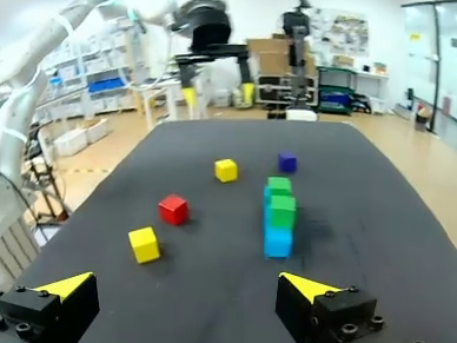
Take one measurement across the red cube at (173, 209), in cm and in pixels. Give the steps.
Actual span ≈ 4.5 cm
Edge pixels: (173, 195), (173, 224)
Span in pixels = 224 - 195 = 29 px
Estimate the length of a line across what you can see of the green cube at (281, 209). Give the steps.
Actual span ≈ 4.1 cm
Edge pixels: (280, 228), (283, 195)
Span in pixels = √((283 - 280)² + (228 - 195)²) = 33 px
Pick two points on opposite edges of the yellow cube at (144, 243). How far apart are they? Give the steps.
Actual span ≈ 4.5 cm
Edge pixels: (139, 228), (150, 261)
Span in pixels = √((150 - 139)² + (261 - 228)²) = 35 px
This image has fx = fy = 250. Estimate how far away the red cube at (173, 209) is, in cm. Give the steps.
Distance = focal length · actual span / span in pixels = 250 · 4.5 / 29 = 38.8 cm
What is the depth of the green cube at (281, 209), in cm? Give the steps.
Distance = focal length · actual span / span in pixels = 250 · 4.1 / 33 = 31.1 cm
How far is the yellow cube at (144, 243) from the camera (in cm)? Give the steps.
Distance = focal length · actual span / span in pixels = 250 · 4.5 / 35 = 32.1 cm
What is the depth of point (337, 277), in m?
0.253
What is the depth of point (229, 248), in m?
0.321
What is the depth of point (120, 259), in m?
0.317
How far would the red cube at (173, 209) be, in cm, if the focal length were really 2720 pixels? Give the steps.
Distance = focal length · actual span / span in pixels = 2720 · 4.5 / 29 = 422.1 cm
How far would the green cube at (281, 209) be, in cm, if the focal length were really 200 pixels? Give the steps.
Distance = focal length · actual span / span in pixels = 200 · 4.1 / 33 = 24.8 cm
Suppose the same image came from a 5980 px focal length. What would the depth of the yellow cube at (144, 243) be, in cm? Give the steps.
Distance = focal length · actual span / span in pixels = 5980 · 4.5 / 35 = 768.9 cm
